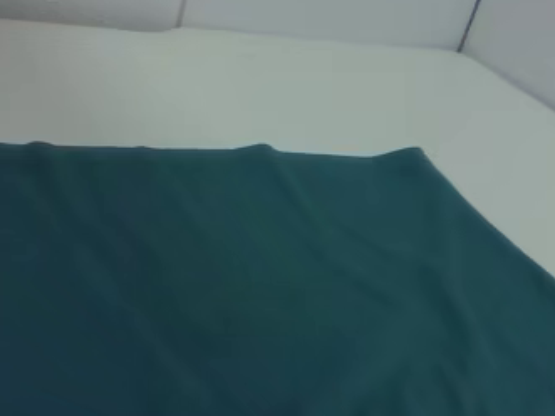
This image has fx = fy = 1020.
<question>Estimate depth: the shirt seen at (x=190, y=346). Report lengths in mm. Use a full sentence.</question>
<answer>The shirt seen at (x=190, y=346) sits 556 millimetres from the camera.</answer>
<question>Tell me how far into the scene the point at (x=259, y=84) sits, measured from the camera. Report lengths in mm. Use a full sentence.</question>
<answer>The estimated depth of the point at (x=259, y=84) from the camera is 965 millimetres.</answer>
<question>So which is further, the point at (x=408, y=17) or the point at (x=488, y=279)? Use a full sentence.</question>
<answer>Of the two, the point at (x=408, y=17) and the point at (x=488, y=279), the farther is the point at (x=408, y=17).</answer>
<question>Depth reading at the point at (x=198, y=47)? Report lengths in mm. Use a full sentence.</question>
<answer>The camera's distance to the point at (x=198, y=47) comes out to 1010 millimetres.</answer>
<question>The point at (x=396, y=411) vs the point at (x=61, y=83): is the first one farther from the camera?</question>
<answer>No.</answer>
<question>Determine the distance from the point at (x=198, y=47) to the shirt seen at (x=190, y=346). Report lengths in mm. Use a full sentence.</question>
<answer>A straight line from the point at (x=198, y=47) to the shirt seen at (x=190, y=346) would be 512 millimetres long.</answer>
